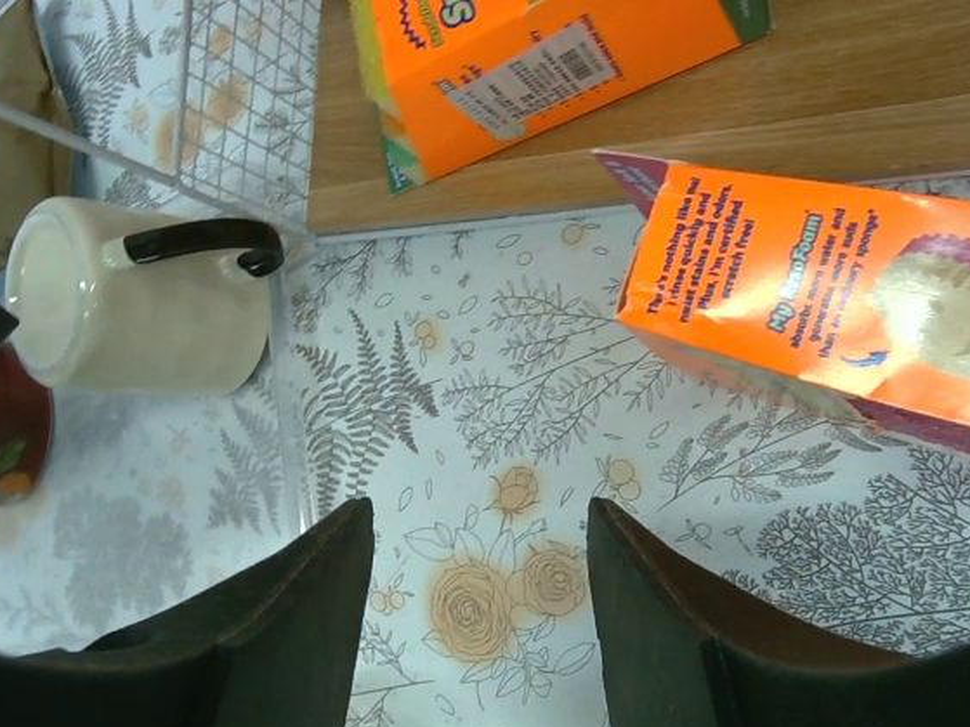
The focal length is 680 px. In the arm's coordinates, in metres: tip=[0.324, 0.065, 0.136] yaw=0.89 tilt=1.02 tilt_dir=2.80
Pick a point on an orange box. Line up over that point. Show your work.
Orange box: at (849, 295)
Spot straight below the gripper: (639, 494)
Gap right in the picture ≈ 0.073 m
Gap up in the picture ≈ 0.044 m
Picture right, in the arm's axes = (cos(yaw), sin(yaw)) = (cos(0.89), sin(0.89)) = (0.629, 0.777)
Picture up, in the arm's axes = (-sin(yaw), cos(yaw)) = (-0.777, 0.629)
Move = gap right × picture right + gap up × picture up = 0.073 × (0.629, 0.777) + 0.044 × (-0.777, 0.629) = (0.012, 0.084) m
New position = tip + move = (0.324, 0.065) + (0.012, 0.084) = (0.336, 0.149) m
Distance to move = √(0.012² + 0.084²) = 0.085 m
Lined up to begin with (within 0.02 m)? 0.085 ≥ 0.02, so no
